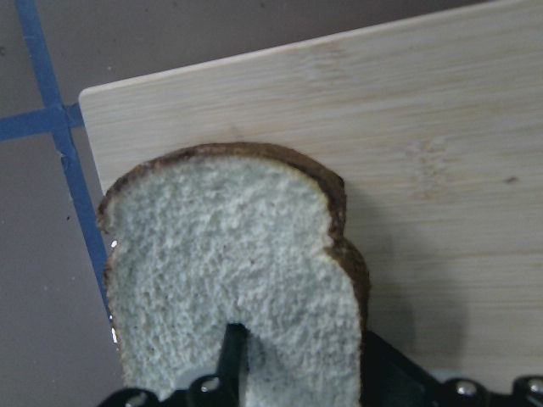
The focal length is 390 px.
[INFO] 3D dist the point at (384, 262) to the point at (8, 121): 0.18 m
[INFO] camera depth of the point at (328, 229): 0.12 m
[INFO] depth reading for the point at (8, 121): 0.18 m
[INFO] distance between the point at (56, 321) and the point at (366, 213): 0.17 m
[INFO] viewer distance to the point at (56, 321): 0.21 m
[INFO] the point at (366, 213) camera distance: 0.13 m
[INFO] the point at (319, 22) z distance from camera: 0.13 m
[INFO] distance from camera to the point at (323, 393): 0.13 m
